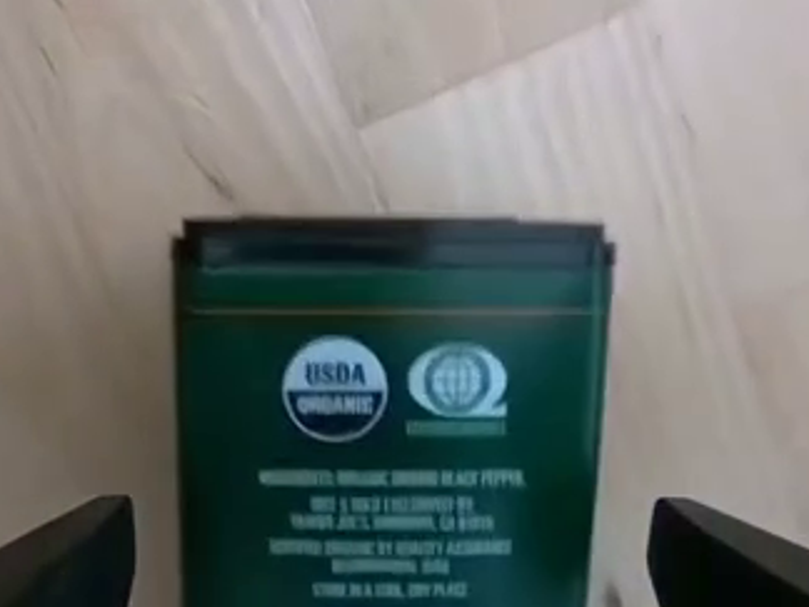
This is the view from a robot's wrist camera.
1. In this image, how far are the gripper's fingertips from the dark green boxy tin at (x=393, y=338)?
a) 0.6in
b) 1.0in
b) 1.0in
